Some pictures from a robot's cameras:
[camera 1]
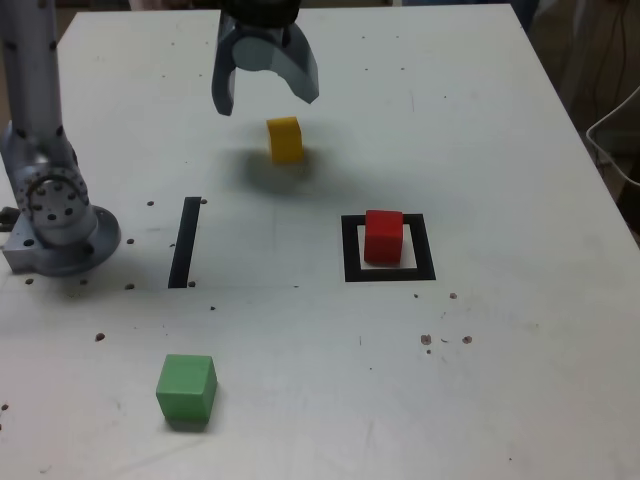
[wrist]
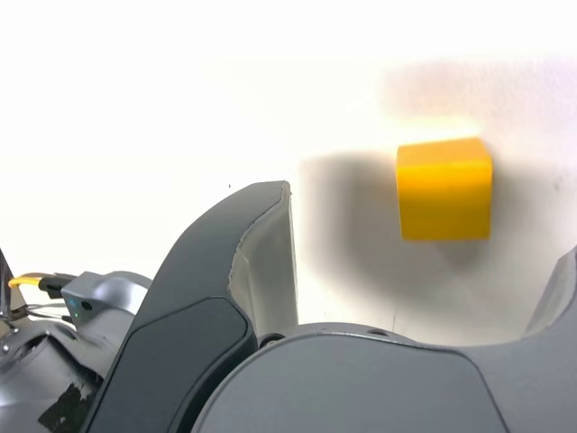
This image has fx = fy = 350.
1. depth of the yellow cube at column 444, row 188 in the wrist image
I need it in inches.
6.3 inches
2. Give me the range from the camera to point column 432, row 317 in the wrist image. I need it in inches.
9.6 inches
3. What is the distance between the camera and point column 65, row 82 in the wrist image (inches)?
9.7 inches
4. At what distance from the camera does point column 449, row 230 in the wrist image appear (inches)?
6.6 inches
